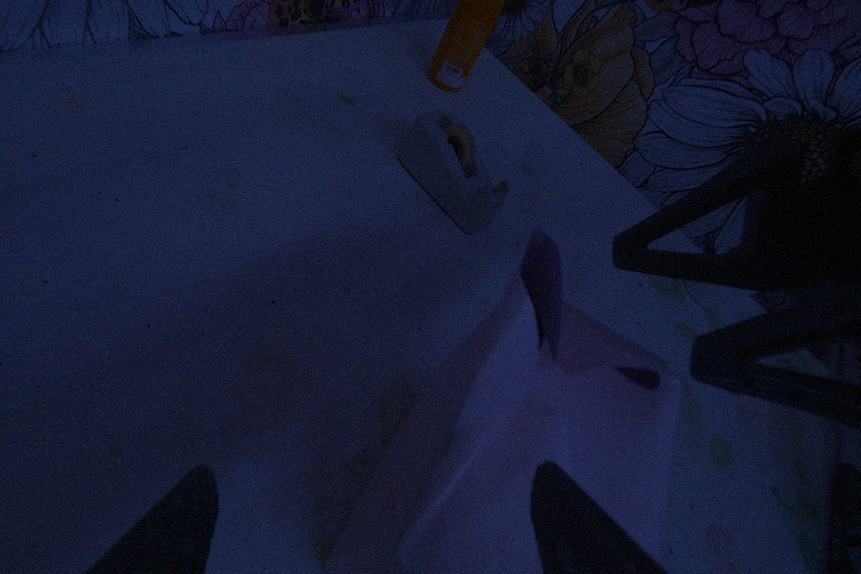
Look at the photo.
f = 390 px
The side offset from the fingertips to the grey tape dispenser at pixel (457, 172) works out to 8.3 cm right.
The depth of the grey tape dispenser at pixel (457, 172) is 37.8 cm.
